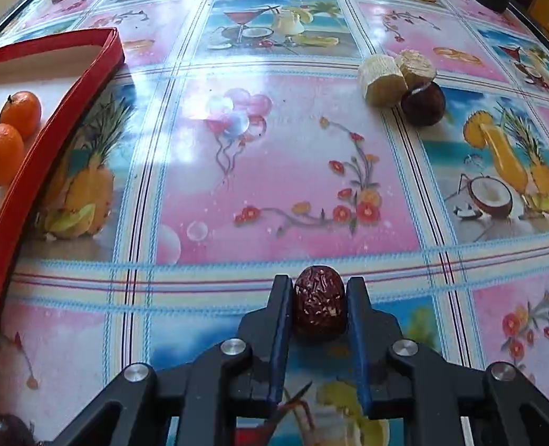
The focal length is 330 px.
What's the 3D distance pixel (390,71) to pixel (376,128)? 1.3in
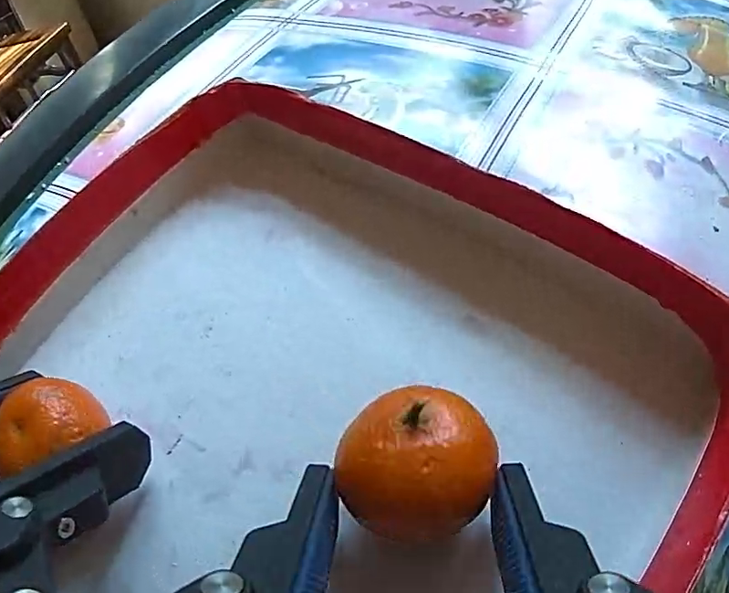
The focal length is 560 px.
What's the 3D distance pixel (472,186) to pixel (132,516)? 5.0in
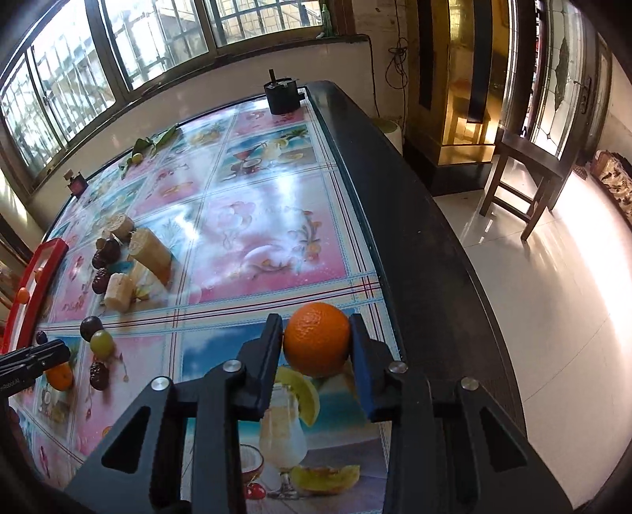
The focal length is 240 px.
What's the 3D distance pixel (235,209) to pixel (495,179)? 50.0in
